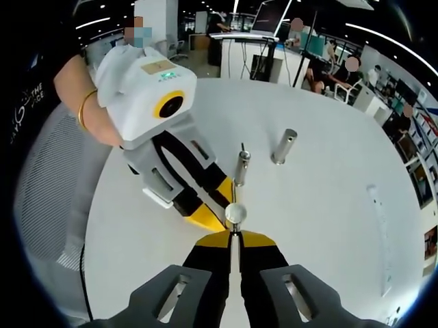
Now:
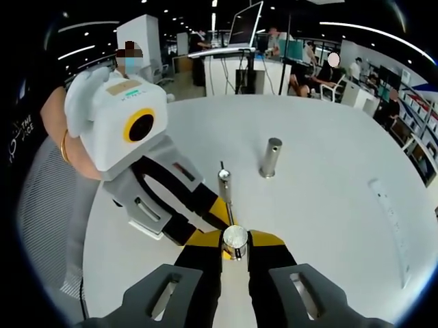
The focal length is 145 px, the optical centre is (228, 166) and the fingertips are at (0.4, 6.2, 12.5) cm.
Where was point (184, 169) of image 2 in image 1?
[200, 147]
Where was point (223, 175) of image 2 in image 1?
[244, 156]
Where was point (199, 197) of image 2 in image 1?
[209, 175]
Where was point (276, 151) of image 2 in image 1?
[290, 141]
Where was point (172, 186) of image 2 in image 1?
[187, 161]
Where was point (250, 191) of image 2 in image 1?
[260, 174]
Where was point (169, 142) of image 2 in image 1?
[190, 120]
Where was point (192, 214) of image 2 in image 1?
[200, 189]
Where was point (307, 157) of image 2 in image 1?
[316, 152]
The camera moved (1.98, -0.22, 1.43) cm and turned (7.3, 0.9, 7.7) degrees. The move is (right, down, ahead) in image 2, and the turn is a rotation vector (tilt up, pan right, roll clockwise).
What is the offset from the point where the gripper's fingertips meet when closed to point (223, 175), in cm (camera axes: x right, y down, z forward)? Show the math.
In image 1: (244, 156)
Lens distortion: small
Corrected for the turn = (244, 156) rotated by (-7.3, -0.9, -7.7) degrees = (241, 173)
Parallax in x = 241 - 223 = 18 px
Pixels from centre = 241 - 228 = 13 px
Depth = (focal length × move right - pixels from centre × move ahead) / parallax = (145 × 1.98 - 13 × 1.43) / 18 = (287.1 - 18.59) / 18 = 268.51 / 18 = 14.9 cm
Right of the camera = (x - centre x) × depth / focal length = (223 - 228) × 14.9 / 145 = -0.5 cm
Down from the camera = (y - centre y) × depth / focal length = (175 - 166) × 14.9 / 145 = 0.9 cm
From the fingertips = (right, down, depth) - fingertips = (-0.5, 0.9, 14.9) - (0.4, 6.2, 12.5) = (-0.9, -5.3, 2.4) cm
Is that point where the fingertips would close? no
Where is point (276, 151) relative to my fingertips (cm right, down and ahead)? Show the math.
In image 1: (290, 141)
Lens distortion: small
Corrected for the turn = (290, 141) rotated by (-7.3, -0.9, -7.7) degrees = (284, 152)
Parallax in x = 284 - 276 = 8 px, too small to triangulate
Depth by eye ≈ 18.5 cm
Right of the camera ≈ 6.4 cm
Down from the camera ≈ -2.0 cm
From the fingertips = (right, down, depth) - fingertips = (6.4, -2.0, 18.5) - (0.4, 6.2, 12.5) = (6.0, -8.2, 6.0) cm
Is that point where the fingertips would close? no
